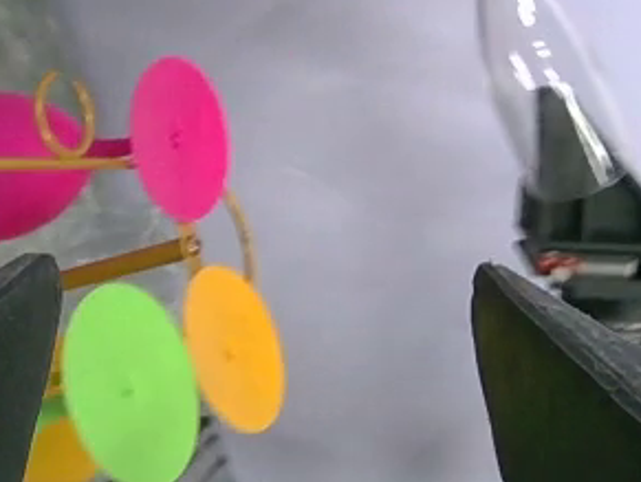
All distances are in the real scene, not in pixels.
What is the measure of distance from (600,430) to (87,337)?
9.22 inches

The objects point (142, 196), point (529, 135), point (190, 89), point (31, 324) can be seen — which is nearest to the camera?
point (31, 324)

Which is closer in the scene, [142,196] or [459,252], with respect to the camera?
[459,252]

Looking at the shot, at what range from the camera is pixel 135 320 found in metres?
0.327

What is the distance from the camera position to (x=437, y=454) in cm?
90.9

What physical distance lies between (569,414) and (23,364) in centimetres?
7.7

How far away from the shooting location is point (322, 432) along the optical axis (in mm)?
947

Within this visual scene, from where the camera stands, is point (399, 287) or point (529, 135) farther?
point (399, 287)

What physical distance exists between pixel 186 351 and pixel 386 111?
0.508 meters

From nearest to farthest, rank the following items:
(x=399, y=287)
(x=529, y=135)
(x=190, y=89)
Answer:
(x=190, y=89)
(x=529, y=135)
(x=399, y=287)

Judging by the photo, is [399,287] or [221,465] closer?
[399,287]

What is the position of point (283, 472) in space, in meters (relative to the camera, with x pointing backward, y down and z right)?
(-0.980, 0.254, -0.043)

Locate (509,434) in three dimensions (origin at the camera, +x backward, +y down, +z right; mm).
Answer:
(-127, 27, 27)

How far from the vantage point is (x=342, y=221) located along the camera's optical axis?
86.7cm

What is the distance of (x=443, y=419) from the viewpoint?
0.895 meters

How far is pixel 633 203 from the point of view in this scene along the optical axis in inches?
18.08

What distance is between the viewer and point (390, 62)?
804 millimetres

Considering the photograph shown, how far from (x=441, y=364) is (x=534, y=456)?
77.3cm

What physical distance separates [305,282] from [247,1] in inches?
11.50

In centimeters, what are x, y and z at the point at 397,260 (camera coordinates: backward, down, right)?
(-86.0, 1.8, 7.5)

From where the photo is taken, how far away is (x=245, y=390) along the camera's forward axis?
0.387 meters

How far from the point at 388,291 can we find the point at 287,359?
0.466ft

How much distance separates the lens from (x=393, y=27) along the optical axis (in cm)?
79.4
